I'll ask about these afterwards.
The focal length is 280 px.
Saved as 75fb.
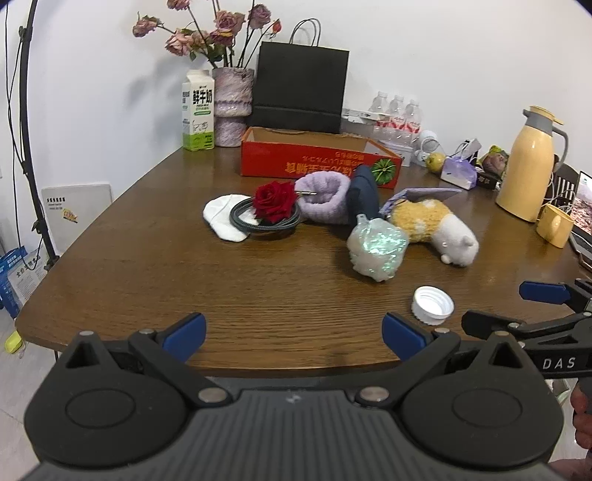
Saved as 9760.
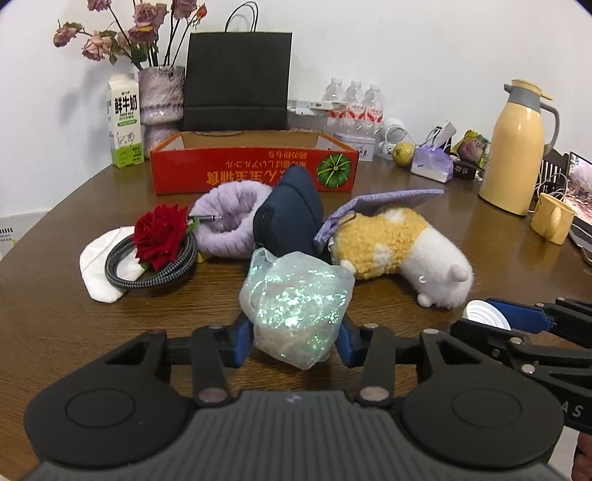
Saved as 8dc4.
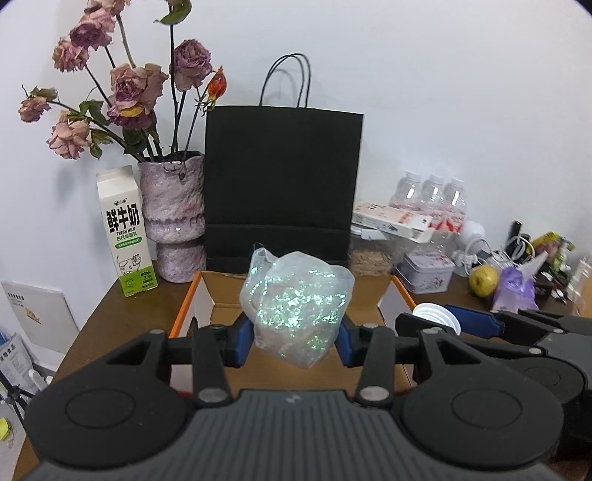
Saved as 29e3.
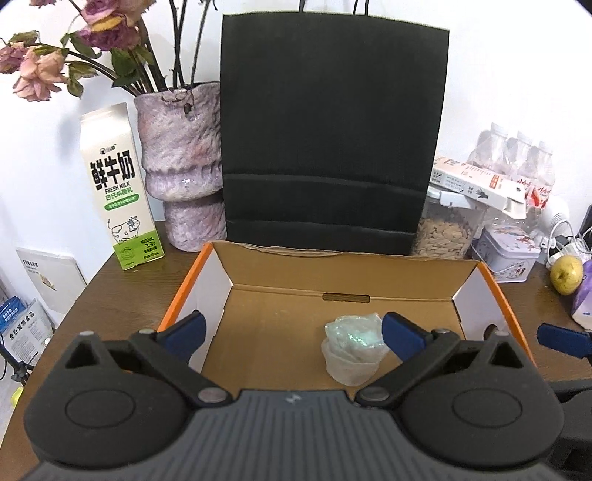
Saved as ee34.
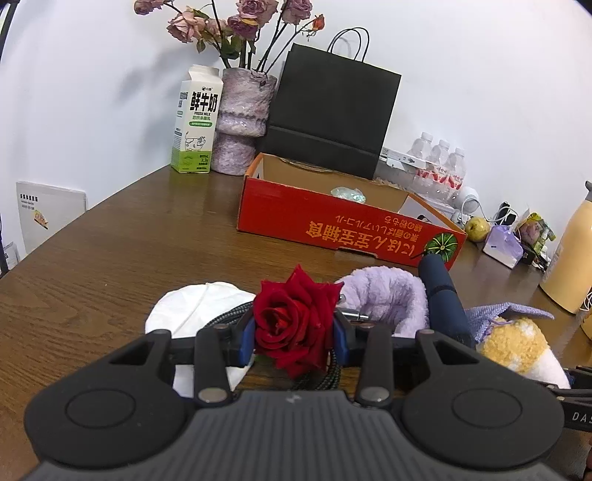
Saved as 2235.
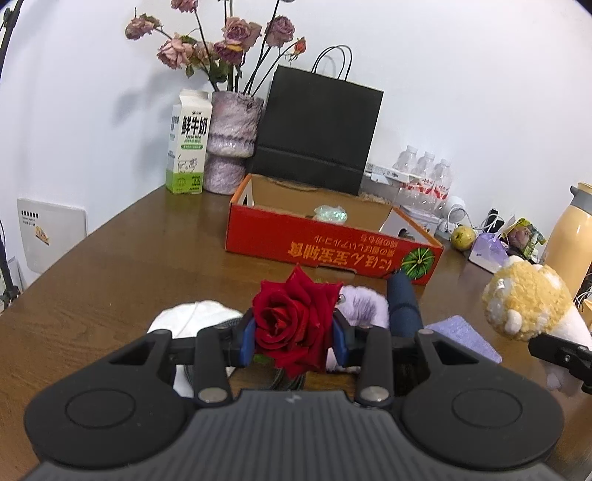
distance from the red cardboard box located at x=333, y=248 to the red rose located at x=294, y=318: 27 cm.
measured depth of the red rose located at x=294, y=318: 12 cm.
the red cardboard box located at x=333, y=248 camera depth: 38 cm.
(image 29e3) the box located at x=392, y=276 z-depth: 31 cm.
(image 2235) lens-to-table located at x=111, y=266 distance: 28 cm.
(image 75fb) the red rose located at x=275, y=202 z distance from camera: 33 cm.
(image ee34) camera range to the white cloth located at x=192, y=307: 18 cm.
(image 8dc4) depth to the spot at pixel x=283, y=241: 49 cm.
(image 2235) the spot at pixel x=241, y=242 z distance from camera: 37 cm.
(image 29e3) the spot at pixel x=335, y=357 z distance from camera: 23 cm.
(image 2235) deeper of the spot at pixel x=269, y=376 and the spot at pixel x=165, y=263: The spot at pixel x=165, y=263.
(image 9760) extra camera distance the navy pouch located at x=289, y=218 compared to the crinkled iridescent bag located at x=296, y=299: 8 cm.
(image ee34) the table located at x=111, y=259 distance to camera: 23 cm.
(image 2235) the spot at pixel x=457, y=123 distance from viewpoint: 68 cm.
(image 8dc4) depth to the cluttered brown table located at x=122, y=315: 41 cm.
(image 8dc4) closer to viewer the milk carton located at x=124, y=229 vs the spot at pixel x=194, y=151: The milk carton located at x=124, y=229.
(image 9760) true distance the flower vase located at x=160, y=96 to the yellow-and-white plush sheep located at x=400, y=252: 63 cm.
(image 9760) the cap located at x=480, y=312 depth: 16 cm.
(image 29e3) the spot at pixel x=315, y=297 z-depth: 33 cm.
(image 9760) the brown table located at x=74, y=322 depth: 16 cm.
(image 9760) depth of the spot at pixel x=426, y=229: 23 cm.
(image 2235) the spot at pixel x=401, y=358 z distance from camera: 10 cm.
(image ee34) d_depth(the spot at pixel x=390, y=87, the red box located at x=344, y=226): 17 cm.
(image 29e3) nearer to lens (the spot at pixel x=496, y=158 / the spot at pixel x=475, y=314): The spot at pixel x=475, y=314.
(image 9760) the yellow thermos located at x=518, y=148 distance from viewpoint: 42 cm.
